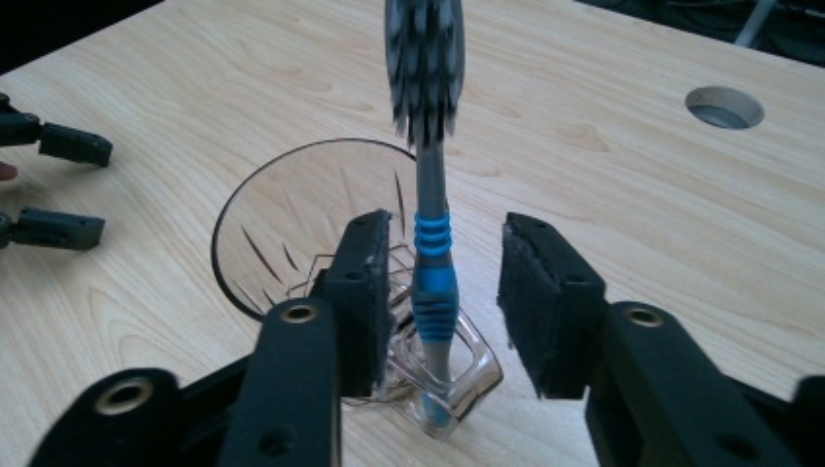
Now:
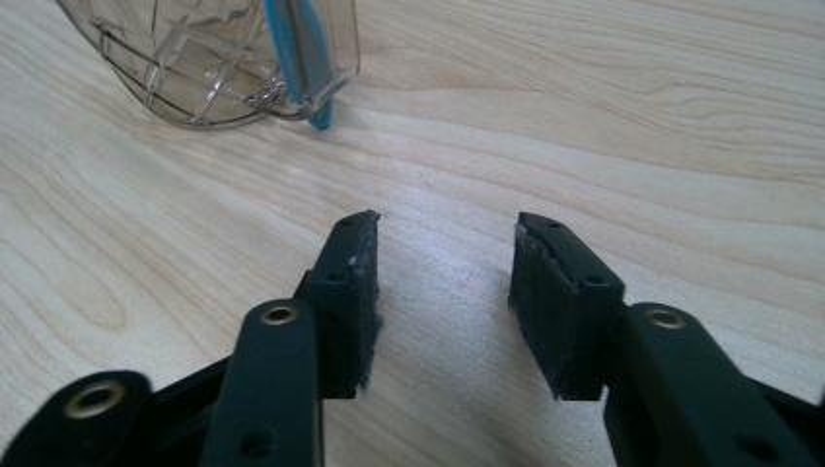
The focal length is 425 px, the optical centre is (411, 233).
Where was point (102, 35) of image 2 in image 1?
hidden
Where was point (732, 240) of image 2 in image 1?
out of view
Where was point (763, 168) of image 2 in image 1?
out of view
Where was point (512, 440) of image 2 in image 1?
out of view
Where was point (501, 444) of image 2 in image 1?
out of view
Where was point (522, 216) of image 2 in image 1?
on the gripper
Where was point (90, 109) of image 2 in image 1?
hidden
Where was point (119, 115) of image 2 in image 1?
hidden
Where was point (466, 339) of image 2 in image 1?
out of view
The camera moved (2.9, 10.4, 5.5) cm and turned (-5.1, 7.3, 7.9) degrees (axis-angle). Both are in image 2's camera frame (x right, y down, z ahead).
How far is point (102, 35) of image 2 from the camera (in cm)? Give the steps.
In image 1: hidden, so can't triangulate
Estimated depth ≈ 11.6 cm
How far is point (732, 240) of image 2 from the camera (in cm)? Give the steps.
In image 1: out of view, so can't triangulate
Estimated depth ≈ 11.5 cm
